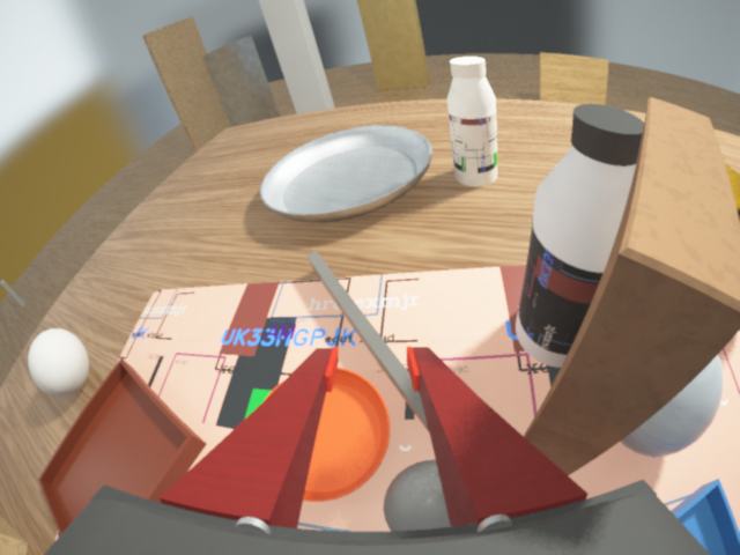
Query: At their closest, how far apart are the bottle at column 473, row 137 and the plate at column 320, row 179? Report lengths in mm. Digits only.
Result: 21
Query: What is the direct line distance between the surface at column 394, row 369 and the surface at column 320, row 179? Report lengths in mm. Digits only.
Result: 262
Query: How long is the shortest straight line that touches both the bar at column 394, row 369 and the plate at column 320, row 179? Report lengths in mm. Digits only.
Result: 39
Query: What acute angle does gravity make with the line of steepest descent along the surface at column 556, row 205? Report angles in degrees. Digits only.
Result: 29
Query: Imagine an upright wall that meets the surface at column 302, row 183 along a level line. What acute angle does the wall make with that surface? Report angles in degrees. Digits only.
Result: 90
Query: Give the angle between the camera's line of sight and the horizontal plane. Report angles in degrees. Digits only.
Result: 45
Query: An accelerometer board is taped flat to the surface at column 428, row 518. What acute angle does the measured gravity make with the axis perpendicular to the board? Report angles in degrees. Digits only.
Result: 21
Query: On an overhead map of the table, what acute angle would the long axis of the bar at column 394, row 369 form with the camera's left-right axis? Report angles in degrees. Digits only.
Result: 60
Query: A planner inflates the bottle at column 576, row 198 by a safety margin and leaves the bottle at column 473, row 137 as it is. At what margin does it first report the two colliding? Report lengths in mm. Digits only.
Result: 142
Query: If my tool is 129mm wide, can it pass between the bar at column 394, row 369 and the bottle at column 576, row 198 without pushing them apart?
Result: no
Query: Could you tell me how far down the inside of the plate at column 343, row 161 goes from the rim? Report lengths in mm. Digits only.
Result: 22
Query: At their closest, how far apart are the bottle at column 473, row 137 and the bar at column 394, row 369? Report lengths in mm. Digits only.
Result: 159
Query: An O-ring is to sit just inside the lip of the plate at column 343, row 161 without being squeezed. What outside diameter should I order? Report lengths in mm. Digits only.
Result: 185
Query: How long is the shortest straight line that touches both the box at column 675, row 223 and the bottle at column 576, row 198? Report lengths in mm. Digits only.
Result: 5
